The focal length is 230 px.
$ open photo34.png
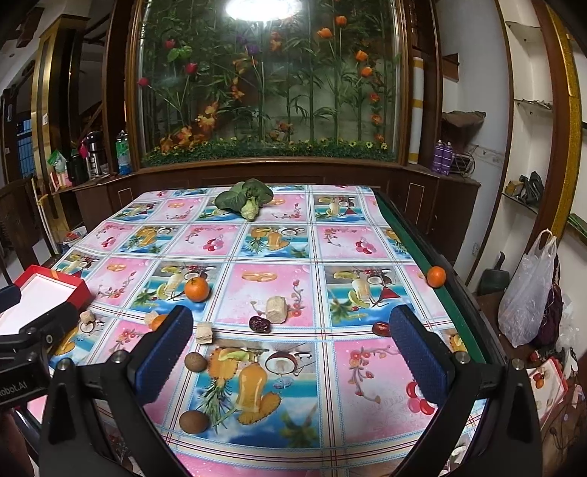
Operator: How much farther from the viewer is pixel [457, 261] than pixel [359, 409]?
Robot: About 132.5 centimetres.
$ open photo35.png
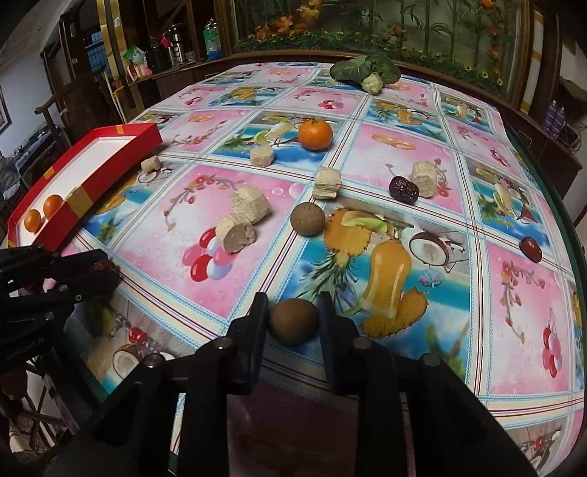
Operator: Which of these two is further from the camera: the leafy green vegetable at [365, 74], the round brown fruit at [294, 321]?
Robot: That's the leafy green vegetable.
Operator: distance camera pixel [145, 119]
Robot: Roughly 35.6 centimetres.
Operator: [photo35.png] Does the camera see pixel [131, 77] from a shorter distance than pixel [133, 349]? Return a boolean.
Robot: false
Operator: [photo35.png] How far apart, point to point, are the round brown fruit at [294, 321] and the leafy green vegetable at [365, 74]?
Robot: That's roughly 44.9 centimetres.
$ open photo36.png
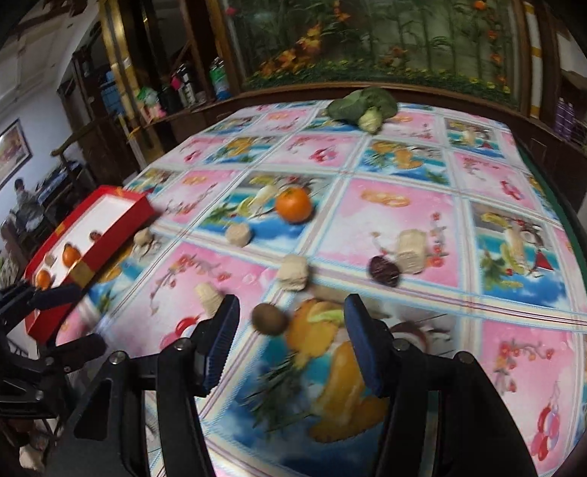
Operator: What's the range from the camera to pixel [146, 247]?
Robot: 24.5 centimetres.
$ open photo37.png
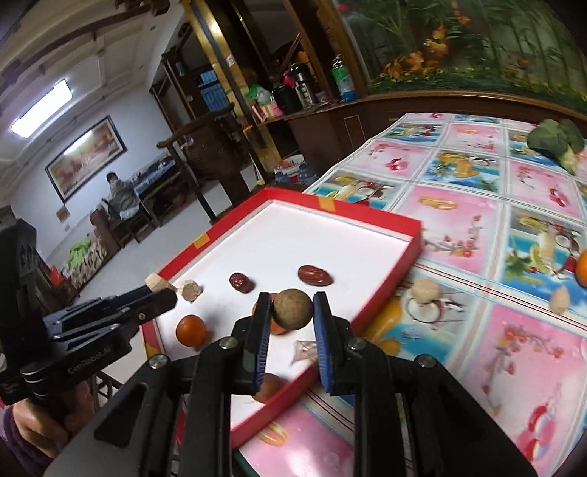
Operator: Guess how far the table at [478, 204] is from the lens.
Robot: Maybe 21.8 centimetres.
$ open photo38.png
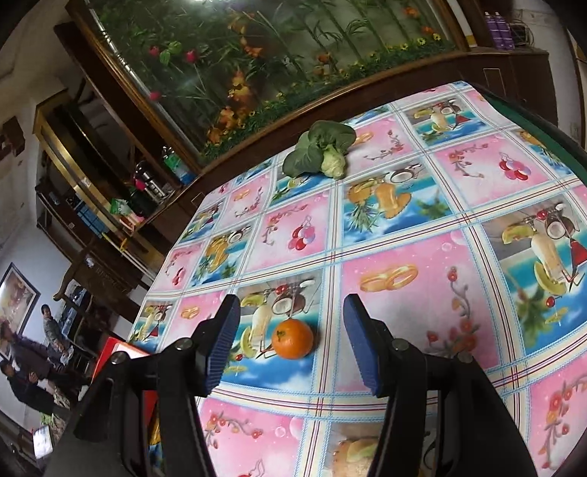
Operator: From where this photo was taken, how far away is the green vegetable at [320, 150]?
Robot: Close to 34.3 centimetres.
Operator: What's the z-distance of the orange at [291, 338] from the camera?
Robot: Somewhere near 17.0 centimetres.
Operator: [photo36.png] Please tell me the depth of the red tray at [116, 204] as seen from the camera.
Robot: About 33.6 centimetres from the camera.
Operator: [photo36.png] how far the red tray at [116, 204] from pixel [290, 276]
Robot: Roughly 38.2 centimetres in a straight line.
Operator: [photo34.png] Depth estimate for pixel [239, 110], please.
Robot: That's 123.3 centimetres.
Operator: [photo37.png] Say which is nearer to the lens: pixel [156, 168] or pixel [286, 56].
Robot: Pixel [286, 56] is closer.
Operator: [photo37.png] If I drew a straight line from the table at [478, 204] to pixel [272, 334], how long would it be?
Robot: Roughly 27.7 centimetres.
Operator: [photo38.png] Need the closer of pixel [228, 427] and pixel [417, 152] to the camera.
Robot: Pixel [228, 427], by the look of it.
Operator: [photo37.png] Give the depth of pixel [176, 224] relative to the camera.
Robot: I'd estimate 295.8 centimetres.
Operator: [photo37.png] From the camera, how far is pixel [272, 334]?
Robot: The depth is 18.3 centimetres.
